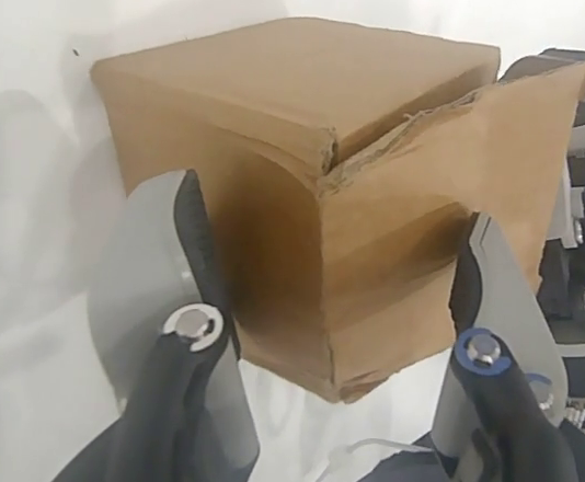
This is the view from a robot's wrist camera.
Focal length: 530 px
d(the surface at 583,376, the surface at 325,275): 150 mm.
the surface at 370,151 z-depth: 104 mm.
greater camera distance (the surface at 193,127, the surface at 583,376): The surface at 583,376.
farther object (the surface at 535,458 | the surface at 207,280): The surface at 207,280.
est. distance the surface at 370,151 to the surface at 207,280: 41 mm.
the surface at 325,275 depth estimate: 110 mm.
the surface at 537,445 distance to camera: 72 mm.
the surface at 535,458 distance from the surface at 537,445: 2 mm.
